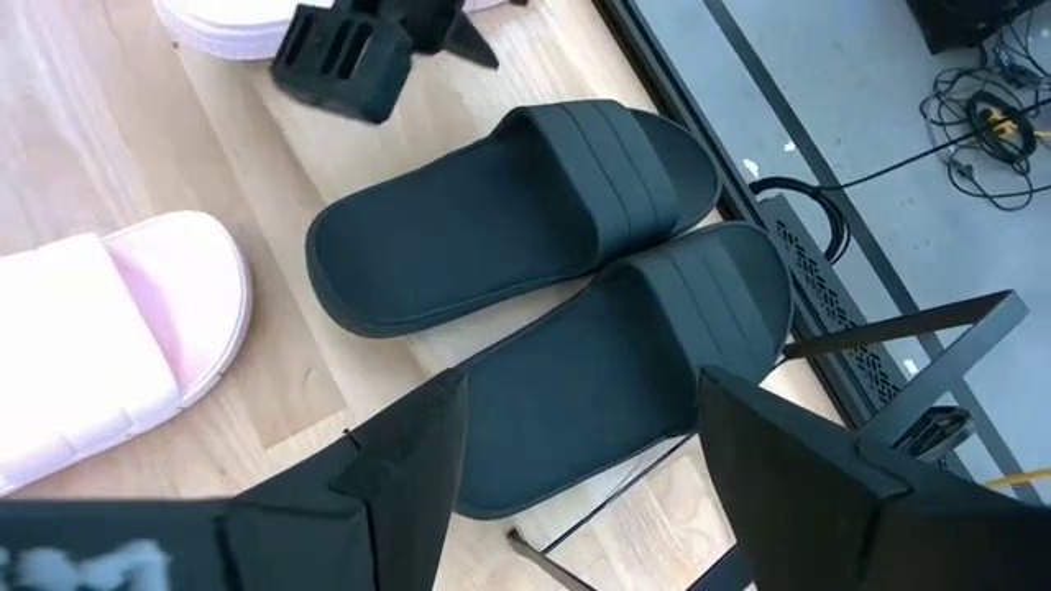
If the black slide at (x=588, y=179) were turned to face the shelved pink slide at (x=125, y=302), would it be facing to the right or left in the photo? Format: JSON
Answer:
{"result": "left"}
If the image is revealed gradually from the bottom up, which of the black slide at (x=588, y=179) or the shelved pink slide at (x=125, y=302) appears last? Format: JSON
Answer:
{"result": "the black slide"}
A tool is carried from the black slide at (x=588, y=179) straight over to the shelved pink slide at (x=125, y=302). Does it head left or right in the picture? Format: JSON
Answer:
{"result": "left"}
